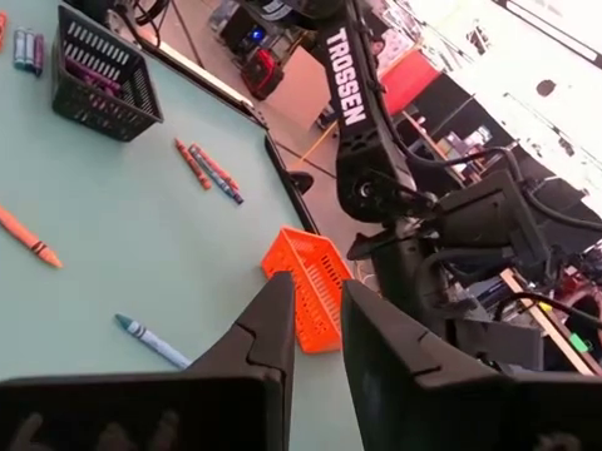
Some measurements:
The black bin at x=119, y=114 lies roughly 407 mm from the fingertips.
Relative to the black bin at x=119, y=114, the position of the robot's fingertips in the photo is lower.
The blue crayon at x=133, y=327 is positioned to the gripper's left.
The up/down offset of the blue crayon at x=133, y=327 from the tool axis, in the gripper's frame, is 118 mm down.
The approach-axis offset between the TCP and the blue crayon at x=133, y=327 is 158 mm.
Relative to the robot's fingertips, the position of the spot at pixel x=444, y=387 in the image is lower.
